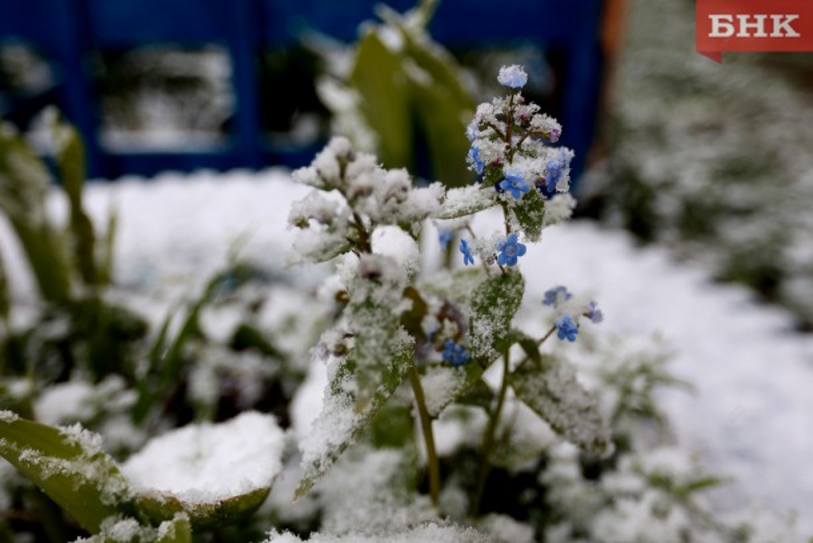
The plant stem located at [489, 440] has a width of 4 millimetres.
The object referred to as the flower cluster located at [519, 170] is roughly 52 millimetres long.
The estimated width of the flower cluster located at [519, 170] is 26 millimetres.
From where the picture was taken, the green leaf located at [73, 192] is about 421 millimetres away.
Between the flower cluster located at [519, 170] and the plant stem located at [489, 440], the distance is 104 millimetres.
